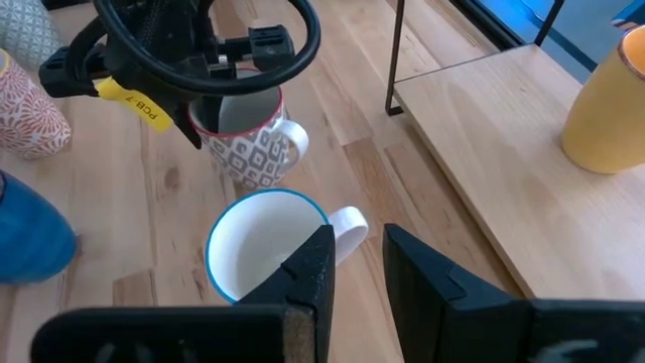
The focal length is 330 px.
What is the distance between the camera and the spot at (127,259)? 32.5 cm
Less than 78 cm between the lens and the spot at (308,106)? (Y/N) Y
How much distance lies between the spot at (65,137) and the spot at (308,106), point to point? 30.8 cm
